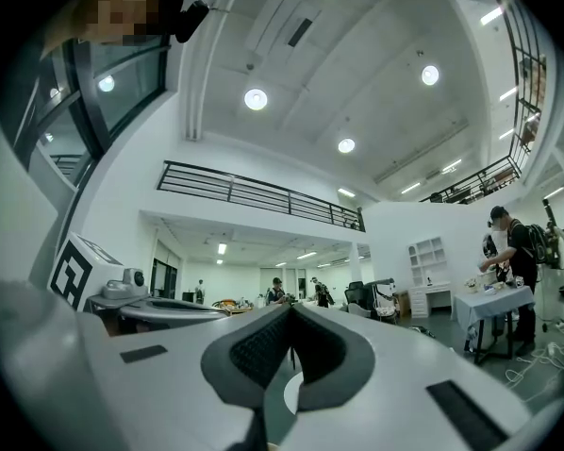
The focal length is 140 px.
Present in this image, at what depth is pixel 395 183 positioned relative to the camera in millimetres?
7219

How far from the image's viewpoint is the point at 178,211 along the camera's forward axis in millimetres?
2719

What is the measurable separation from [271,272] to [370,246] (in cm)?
538.8

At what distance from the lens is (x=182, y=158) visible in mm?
3400

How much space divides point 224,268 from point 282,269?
3241 mm

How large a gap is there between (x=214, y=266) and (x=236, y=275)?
1230 millimetres

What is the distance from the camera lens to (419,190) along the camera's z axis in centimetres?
667.0

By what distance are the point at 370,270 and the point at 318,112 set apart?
324.86 inches

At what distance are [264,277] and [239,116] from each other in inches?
304.62

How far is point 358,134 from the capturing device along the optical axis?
4.978 m

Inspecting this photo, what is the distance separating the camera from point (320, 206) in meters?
4.801

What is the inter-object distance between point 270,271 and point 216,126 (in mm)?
7251

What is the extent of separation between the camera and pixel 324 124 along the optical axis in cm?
486.1

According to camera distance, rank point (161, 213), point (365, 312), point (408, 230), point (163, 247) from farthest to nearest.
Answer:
point (163, 247), point (408, 230), point (161, 213), point (365, 312)

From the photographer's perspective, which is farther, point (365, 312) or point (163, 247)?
point (163, 247)

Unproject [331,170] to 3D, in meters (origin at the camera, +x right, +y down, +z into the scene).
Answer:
(2.151, -2.443, 5.801)

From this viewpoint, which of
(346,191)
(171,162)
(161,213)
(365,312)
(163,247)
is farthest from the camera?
(346,191)

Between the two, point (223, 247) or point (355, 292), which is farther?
point (223, 247)

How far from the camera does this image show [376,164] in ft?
20.957

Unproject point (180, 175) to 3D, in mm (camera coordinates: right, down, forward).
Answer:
(-2611, -1287, 3150)

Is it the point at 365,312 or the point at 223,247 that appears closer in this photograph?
the point at 365,312

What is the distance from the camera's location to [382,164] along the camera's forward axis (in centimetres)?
631.7

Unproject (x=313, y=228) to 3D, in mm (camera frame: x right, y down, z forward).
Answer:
(940, 96, 4141)
